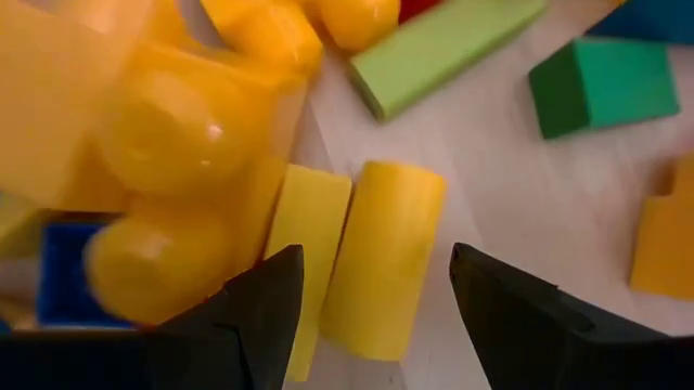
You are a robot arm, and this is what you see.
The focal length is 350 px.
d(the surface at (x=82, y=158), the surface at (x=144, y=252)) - 2.5 centimeters
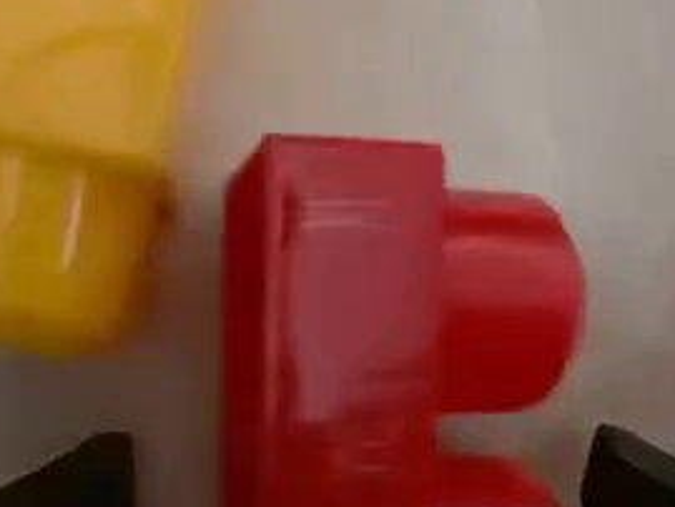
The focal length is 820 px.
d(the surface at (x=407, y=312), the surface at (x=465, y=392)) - 1.5 centimeters
